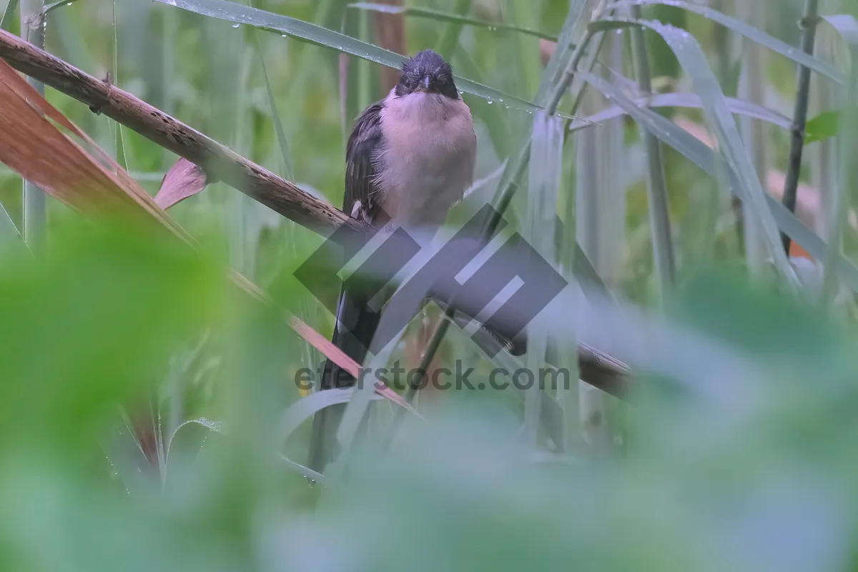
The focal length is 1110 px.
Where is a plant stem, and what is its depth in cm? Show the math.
Position in the image: (655, 173)
Endpoints: (634, 6), (662, 294)
Apparent span = sqrt((662 - 634)^2 + (294 - 6)^2) = 289 px
Actual span ≈ 22.7 cm
Distance = focal length * actual span / apparent span = 1110 * 22.7 / 289 = 87.2 cm
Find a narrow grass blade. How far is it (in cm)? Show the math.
Position in the image: (542, 243)
Endpoints: (529, 443), (548, 116)
Apparent span = sqrt((548 - 529)^2 + (443 - 116)^2) = 328 px
Actual span ≈ 20.7 cm
Distance = focal length * actual span / apparent span = 1110 * 20.7 / 328 = 70.1 cm
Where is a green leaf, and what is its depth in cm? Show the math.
Position in the image: (720, 129)
Endpoints: (658, 23), (797, 283)
Apparent span = sqrt((797 - 658)^2 + (283 - 23)^2) = 295 px
Actual span ≈ 19.6 cm
Distance = focal length * actual span / apparent span = 1110 * 19.6 / 295 = 73.7 cm
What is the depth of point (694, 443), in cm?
35.6
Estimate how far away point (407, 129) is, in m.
1.22
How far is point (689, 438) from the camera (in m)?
0.36
